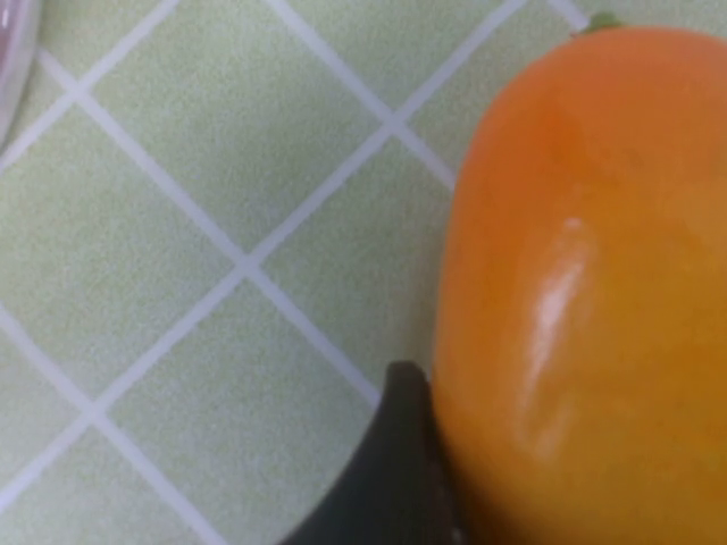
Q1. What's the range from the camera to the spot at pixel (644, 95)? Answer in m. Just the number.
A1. 0.086

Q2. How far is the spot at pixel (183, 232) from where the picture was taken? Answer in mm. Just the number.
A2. 147

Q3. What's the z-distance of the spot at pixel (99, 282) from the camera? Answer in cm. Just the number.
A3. 14.5

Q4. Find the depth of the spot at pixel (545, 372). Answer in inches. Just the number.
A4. 3.3

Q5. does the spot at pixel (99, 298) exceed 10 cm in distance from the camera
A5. Yes

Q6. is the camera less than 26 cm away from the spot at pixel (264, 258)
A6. Yes

